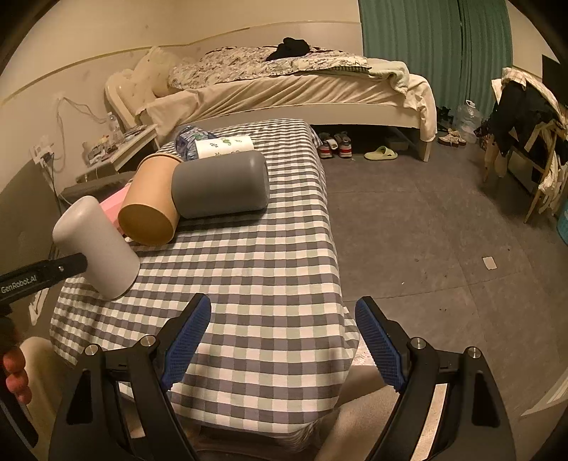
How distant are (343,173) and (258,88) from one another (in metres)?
0.701

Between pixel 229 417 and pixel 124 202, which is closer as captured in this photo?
pixel 229 417

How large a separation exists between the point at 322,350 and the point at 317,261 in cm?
8.0

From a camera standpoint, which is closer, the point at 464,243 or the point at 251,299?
the point at 251,299

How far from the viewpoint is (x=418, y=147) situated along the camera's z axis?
1.247 metres

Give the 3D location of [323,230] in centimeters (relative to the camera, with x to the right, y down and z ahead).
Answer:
(4.0, -0.8, 21.9)

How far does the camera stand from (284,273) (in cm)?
19.1

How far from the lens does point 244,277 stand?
0.629ft

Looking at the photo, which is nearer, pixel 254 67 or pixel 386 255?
pixel 386 255

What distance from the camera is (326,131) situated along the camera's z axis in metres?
1.320

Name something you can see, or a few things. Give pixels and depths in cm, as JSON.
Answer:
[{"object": "white printed cup", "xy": [223, 145], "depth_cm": 27.3}]

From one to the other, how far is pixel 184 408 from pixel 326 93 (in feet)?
4.445

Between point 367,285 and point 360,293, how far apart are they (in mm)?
43

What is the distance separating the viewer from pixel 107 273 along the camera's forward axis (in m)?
0.165

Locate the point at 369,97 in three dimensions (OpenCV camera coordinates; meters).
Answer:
(0.498, -0.817, 1.011)

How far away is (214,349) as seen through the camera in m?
0.148

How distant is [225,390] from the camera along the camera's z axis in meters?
0.125

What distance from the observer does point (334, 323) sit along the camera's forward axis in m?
0.153
